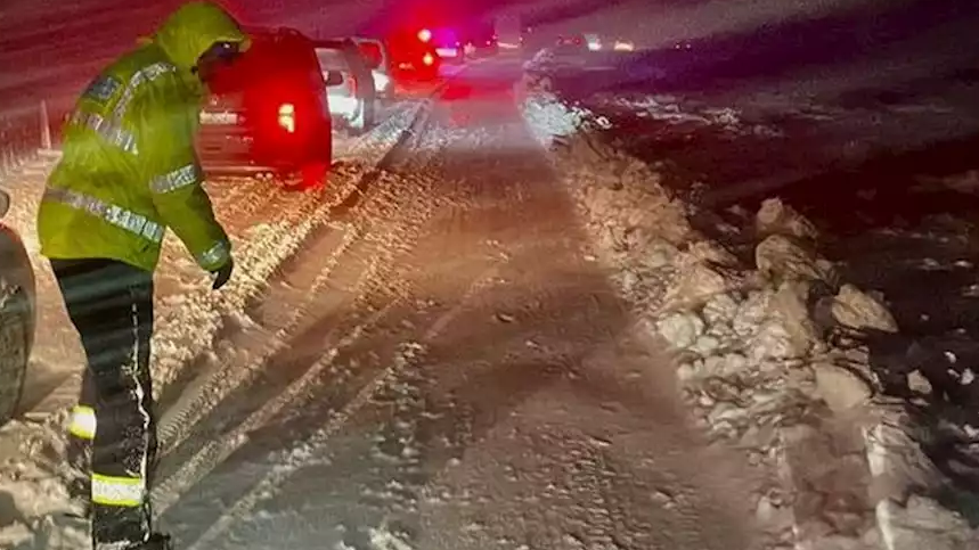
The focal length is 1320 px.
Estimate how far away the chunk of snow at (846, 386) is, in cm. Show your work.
Endpoints: (816, 388), (871, 388)
Actual size ≈ 24.1 cm
Size in the image = 871 - 816 = 55 px
Depth = focal length · actual size / size in the image = 1320 · 24.1 / 55 = 578.4 cm
